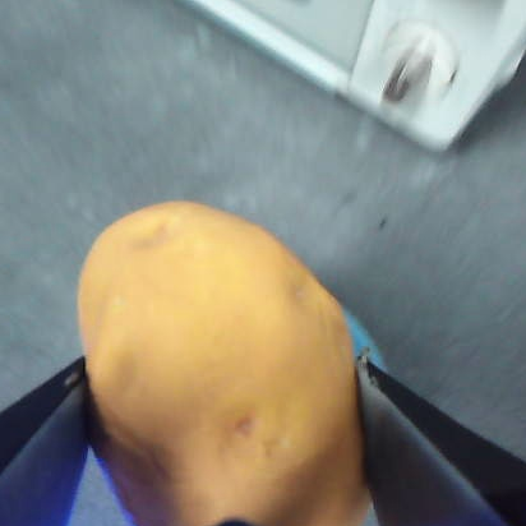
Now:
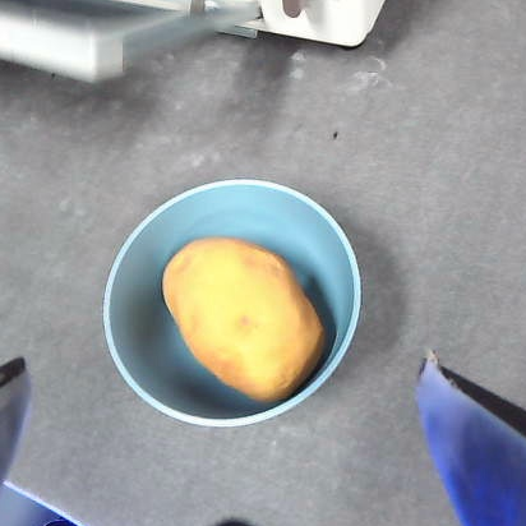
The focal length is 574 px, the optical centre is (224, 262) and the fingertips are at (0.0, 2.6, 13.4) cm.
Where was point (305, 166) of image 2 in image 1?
[343, 248]
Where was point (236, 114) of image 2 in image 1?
[284, 164]
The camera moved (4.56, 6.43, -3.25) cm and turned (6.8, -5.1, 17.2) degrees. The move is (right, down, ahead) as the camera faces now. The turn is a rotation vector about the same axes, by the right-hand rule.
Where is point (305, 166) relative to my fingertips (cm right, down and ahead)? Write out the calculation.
In image 1: (343, 248)
Lens distortion: small
Without the rotation = (343, 248) rotated by (-6.8, 5.1, -17.2) degrees = (397, 273)
Shift in y = 273 - 166 = 107 px
Pixels from centre = 273 - 262 = 11 px
Depth = (focal length · move down - pixels from centre · move ahead) / shift = (574 · 6.43 - 11 · (-3.25)) / 107 = (3690.82 - (-35.75)) / 107 = 3726.57 / 107 = 34.8 cm
Right of the camera = (x - centre x) · depth / focal length = (305 - 224) · 34.8 / 574 = 4.9 cm
Down from the camera = (y - centre y) · depth / focal length = (166 - 262) · 34.8 / 574 = -5.8 cm
From the fingertips = (right, down, depth) - fingertips = (4.9, -5.8, 34.8) - (0.0, 2.6, 13.4) = (4.9, -8.4, 21.4) cm
Between the fingers? no
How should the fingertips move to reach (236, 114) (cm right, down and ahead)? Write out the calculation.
In image 1: (284, 164)
Lens distortion: small
Without the rotation = (284, 164) rotated by (-6.8, 5.1, -17.2) degrees = (313, 211)
Shift in y = 211 - 114 = 97 px
Pixels from centre = 211 - 262 = -51 px
Depth = (focal length · move down - pixels from centre · move ahead) / shift = (574 · 6.43 - (-51) · (-3.25)) / 97 = (3690.82 - 165.75) / 97 = 3525.07 / 97 = 36.3 cm
Right of the camera = (x - centre x) · depth / focal length = (236 - 224) · 36.3 / 574 = 0.8 cm
Down from the camera = (y - centre y) · depth / focal length = (114 - 262) · 36.3 / 574 = -9.4 cm
From the fingertips = (right, down, depth) - fingertips = (0.8, -9.4, 36.3) - (0.0, 2.6, 13.4) = (0.8, -12.0, 22.9) cm
Between the fingers? no
